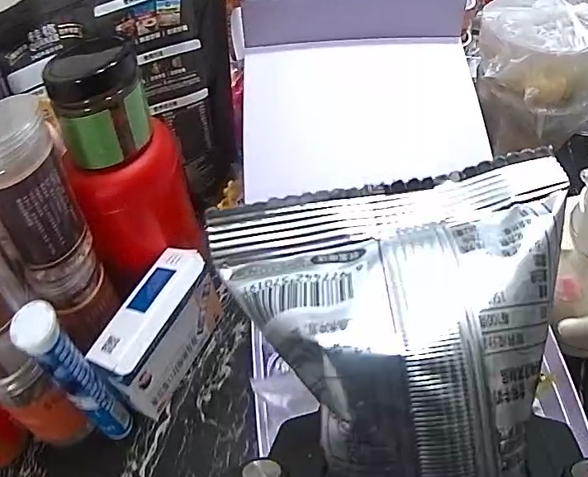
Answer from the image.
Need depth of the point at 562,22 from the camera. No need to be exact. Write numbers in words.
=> Forty-three centimetres.
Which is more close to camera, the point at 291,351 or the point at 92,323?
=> The point at 291,351.
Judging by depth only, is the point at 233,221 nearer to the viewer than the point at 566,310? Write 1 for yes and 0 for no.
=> 1
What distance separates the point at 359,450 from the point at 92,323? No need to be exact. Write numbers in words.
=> Thirty-five centimetres.
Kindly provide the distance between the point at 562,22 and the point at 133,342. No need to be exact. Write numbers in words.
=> Forty-nine centimetres.
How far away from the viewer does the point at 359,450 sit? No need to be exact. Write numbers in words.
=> Seven centimetres.
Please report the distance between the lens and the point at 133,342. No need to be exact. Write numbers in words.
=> Thirty-five centimetres.
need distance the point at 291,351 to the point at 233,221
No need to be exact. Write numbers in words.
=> Three centimetres.
